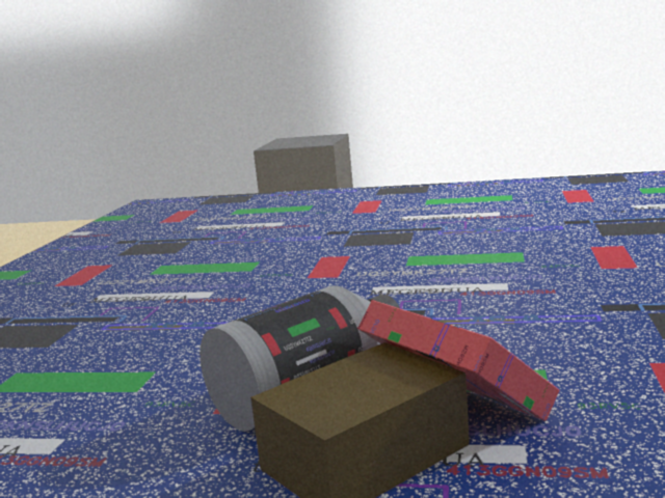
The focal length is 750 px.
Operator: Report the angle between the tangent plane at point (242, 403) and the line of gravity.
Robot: 0 deg
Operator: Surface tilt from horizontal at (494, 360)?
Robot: 90 deg
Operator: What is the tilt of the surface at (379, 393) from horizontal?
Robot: 0 deg
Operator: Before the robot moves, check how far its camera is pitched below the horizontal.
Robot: 15 deg
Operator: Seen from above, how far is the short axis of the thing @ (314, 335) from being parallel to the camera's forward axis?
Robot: 41 deg
